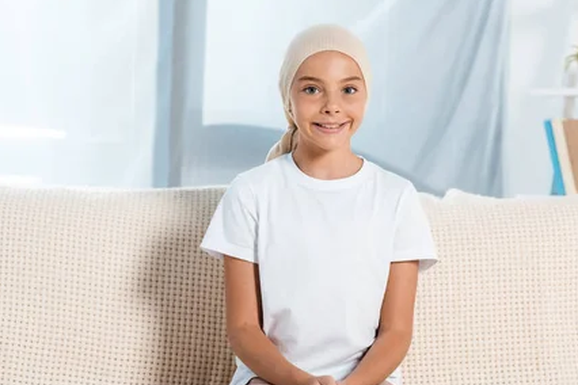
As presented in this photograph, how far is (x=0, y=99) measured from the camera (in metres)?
3.15

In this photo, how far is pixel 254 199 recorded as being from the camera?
72.8 inches

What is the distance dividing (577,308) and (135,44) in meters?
1.65

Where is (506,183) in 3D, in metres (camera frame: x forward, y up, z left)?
(3.88, 0.03, -0.71)

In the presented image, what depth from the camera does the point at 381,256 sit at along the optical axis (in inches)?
72.3

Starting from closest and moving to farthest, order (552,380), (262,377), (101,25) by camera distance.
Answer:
(262,377) → (552,380) → (101,25)

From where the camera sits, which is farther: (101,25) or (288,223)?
(101,25)

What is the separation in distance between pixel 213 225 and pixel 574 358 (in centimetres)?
70

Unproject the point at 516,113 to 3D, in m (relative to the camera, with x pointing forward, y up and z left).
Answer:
(3.86, 0.26, -0.74)

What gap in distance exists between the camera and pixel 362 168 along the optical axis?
190 cm

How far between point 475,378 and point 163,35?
5.37 feet

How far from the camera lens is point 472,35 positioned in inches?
148

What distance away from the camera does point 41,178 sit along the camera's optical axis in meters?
3.20

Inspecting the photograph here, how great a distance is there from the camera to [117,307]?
2014mm

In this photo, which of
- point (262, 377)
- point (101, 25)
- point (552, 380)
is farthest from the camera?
point (101, 25)

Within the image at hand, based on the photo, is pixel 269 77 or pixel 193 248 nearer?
pixel 193 248

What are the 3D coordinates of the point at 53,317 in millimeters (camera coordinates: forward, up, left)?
(1994, -210, 394)

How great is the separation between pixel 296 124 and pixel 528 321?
556 mm

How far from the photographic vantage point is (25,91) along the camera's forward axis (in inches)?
125

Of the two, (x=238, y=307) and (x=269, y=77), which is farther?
(x=269, y=77)

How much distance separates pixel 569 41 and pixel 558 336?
1899 millimetres

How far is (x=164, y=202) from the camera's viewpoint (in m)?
2.09

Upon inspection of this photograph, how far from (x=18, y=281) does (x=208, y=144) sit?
144 cm
